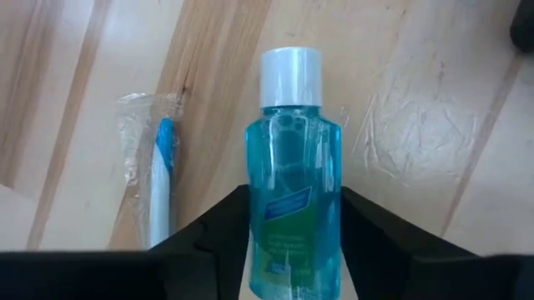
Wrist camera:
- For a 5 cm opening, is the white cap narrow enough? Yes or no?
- yes
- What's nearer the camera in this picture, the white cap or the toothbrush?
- the white cap
